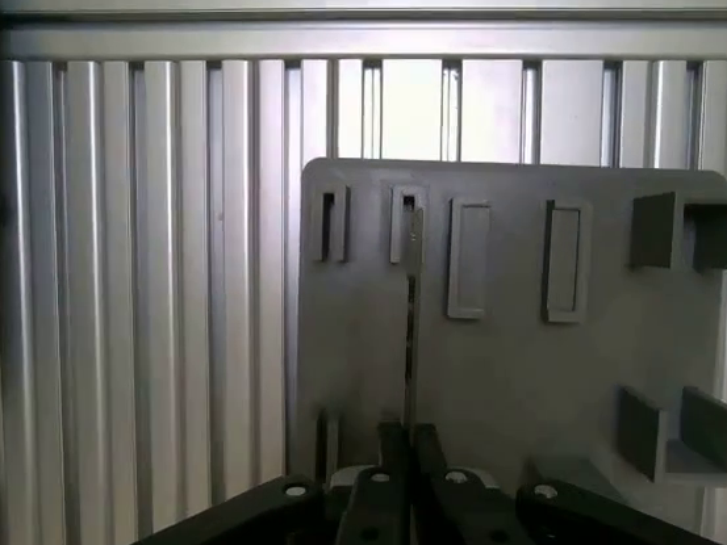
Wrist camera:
So how far away from us is the point at (718, 133) in this picture? Report lengths in inches. Leave out the unit.
10.0
i need the depth for the point at (278, 97)
Report lengths in inches. Leave out the unit.
10.3
Estimate, in the real 3D scene, the distance from the point at (155, 301) to the grey fixture at (513, 352). Report lengths in inches. Leave out the unit.
7.2
the depth at the grey fixture at (513, 352)? Report lengths in inches. Leave out the unit.
10.0
How far is the point at (184, 108) from where the picture was taken? Report lengths in inches. Leave out the unit.
10.4
How far away from the viewer does the point at (506, 50) sit? Report lengths in inches. Leave out the unit.
10.1
